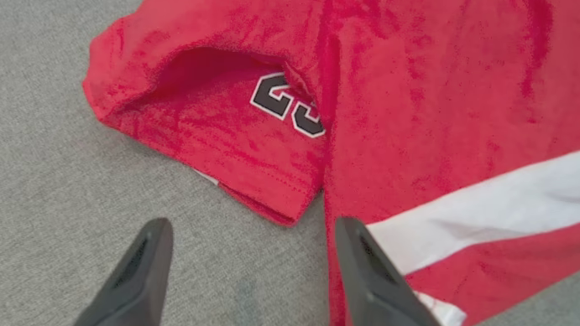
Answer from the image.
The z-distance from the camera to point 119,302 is 0.074 meters.
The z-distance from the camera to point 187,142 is 0.185 meters.
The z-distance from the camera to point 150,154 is 0.198 meters.
